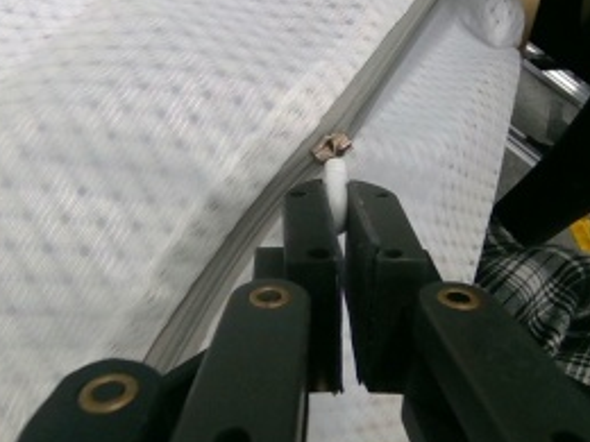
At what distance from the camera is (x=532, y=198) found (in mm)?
457

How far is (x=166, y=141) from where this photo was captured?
16.2 centimetres

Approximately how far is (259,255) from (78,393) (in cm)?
4.6

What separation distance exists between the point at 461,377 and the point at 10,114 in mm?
147

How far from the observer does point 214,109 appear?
0.174m

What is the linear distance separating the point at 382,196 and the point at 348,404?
71 millimetres

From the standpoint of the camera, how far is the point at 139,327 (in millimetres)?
139

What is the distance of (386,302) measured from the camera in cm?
8.3

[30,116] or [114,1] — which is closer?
[30,116]

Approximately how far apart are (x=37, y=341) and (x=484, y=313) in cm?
11.2

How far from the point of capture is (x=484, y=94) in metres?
0.240

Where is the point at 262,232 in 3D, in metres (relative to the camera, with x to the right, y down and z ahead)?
(-0.011, 0.004, 0.164)

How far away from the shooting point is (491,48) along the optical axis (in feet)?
0.846

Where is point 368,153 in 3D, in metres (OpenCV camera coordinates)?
(0.029, -0.027, 0.196)

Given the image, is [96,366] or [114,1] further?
[114,1]

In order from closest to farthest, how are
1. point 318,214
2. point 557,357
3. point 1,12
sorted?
point 318,214 → point 1,12 → point 557,357

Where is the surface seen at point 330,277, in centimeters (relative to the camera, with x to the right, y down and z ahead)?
(0.6, 1.0, 8.6)

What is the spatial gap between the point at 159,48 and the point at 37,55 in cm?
4.1

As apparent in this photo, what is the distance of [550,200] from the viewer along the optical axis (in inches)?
17.59

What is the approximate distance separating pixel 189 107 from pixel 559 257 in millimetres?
266

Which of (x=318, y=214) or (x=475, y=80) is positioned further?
(x=475, y=80)

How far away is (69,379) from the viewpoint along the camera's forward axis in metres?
0.063

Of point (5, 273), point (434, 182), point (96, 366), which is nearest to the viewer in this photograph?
point (96, 366)
